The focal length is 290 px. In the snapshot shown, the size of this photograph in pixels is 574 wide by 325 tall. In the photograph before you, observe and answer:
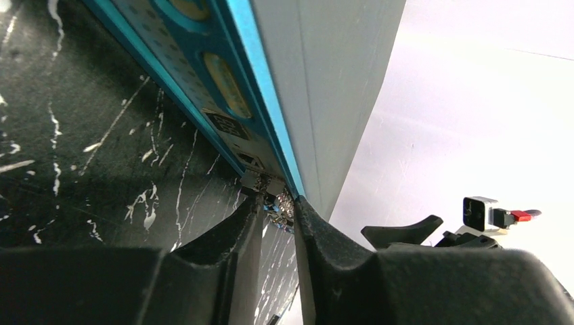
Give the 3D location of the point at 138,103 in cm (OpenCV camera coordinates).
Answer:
(-4.3, -1.9, 8.8)

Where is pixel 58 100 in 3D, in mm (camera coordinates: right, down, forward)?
(-51, -15, 66)

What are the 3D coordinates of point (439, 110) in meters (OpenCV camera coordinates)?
(0.385, -0.135, 0.708)

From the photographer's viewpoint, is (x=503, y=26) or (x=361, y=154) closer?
(x=503, y=26)

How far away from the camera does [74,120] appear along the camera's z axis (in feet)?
0.235

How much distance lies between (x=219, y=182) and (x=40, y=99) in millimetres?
100

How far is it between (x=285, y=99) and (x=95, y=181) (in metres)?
0.059

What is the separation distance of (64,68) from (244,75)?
4.2cm

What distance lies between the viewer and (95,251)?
3.4cm

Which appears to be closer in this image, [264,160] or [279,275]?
[264,160]

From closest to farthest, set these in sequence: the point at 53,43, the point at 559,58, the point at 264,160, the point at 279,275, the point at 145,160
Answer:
the point at 53,43, the point at 145,160, the point at 264,160, the point at 279,275, the point at 559,58

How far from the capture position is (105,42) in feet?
0.235

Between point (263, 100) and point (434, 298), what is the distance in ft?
0.168

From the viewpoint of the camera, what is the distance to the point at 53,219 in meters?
0.075

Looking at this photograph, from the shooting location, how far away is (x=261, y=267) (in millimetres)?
321

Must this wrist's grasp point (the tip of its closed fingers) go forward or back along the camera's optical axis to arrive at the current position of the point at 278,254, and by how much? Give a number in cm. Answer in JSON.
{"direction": "forward", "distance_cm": 23.9}

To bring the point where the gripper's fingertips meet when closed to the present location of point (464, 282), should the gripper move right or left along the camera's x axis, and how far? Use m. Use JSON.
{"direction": "right", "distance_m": 0.022}

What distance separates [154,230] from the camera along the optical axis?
11.8 centimetres

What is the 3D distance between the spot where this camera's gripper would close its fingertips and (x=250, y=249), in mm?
47

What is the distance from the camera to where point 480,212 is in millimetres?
390

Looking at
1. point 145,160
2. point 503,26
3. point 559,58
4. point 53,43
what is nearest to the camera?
point 53,43

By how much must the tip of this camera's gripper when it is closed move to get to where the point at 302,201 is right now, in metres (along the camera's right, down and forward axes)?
(0.012, -0.002, -0.019)

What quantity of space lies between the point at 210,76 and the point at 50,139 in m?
0.040

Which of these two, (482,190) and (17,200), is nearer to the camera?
(17,200)

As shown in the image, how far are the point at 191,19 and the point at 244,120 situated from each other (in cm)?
3.7

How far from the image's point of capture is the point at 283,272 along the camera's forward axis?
48.7 centimetres

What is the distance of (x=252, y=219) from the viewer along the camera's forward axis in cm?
10.9
